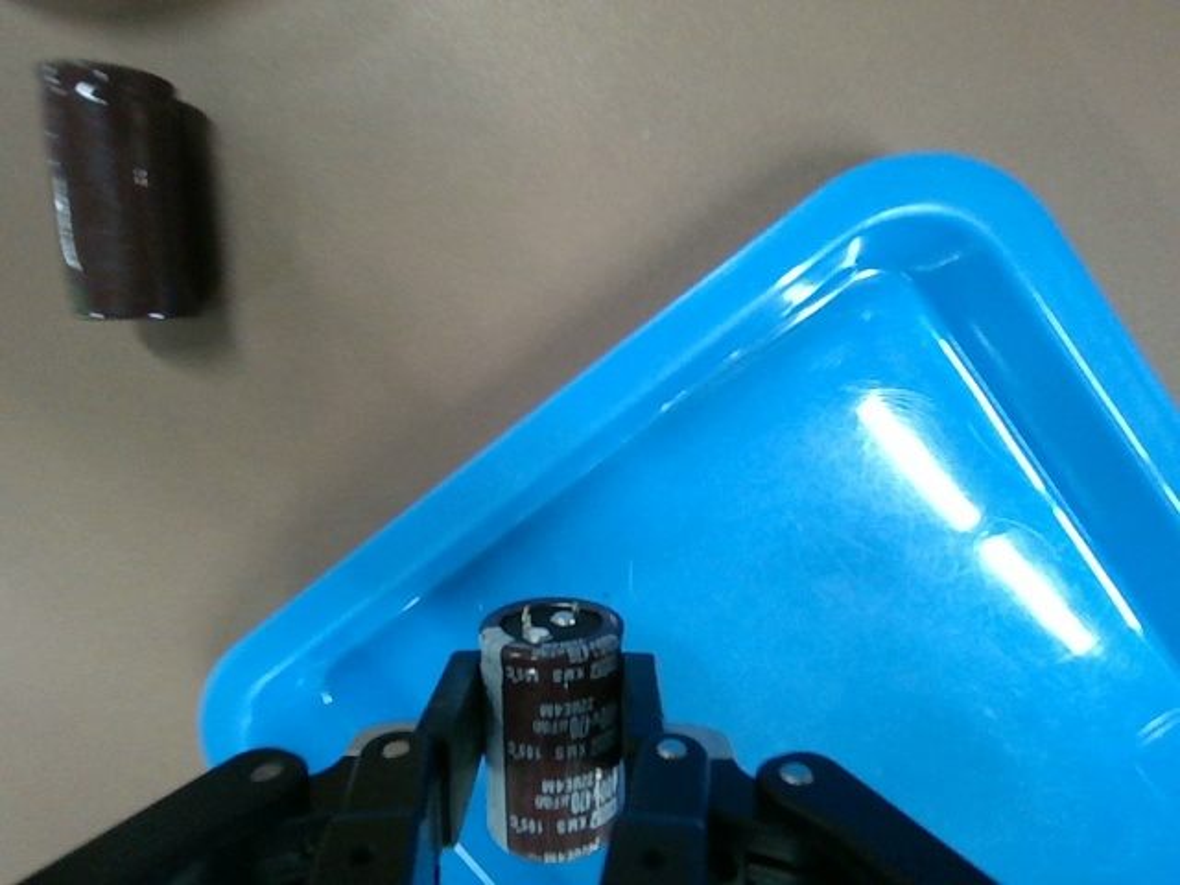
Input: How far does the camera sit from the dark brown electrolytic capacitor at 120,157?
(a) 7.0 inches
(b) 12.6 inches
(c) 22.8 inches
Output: a
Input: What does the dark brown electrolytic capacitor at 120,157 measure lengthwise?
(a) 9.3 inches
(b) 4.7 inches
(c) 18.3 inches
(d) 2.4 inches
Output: d
